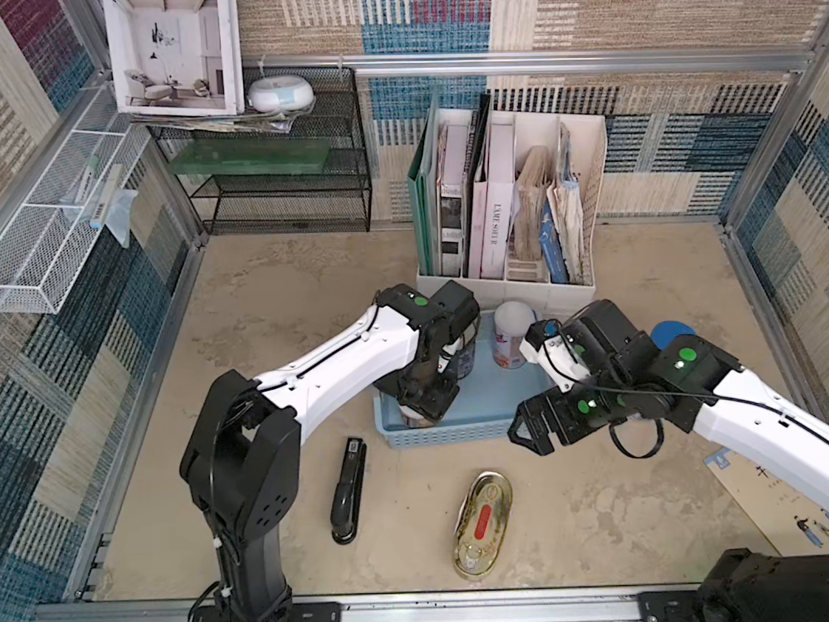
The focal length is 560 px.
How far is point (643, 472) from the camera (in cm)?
88.9
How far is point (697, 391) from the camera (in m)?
0.510
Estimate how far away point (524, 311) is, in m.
0.946
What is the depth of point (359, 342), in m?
0.572
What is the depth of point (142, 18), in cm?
79.1
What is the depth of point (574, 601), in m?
0.787
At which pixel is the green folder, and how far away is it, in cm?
(422, 177), 86.7 cm
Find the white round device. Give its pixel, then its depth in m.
(275, 94), 0.869 m
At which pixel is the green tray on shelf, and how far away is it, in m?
(272, 157), 1.041 m
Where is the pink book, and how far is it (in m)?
(492, 217), 0.977 m
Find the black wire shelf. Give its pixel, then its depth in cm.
(294, 157), 104.8 cm
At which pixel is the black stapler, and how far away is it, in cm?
(346, 506), 81.6 cm
